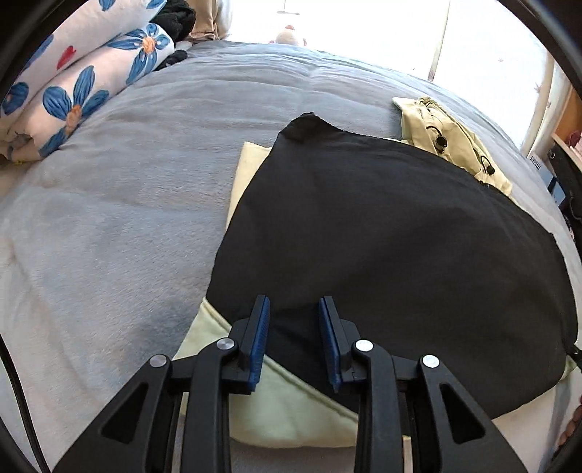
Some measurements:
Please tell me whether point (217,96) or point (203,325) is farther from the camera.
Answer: point (217,96)
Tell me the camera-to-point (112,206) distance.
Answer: around 5.6 in
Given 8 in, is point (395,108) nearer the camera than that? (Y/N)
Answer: N
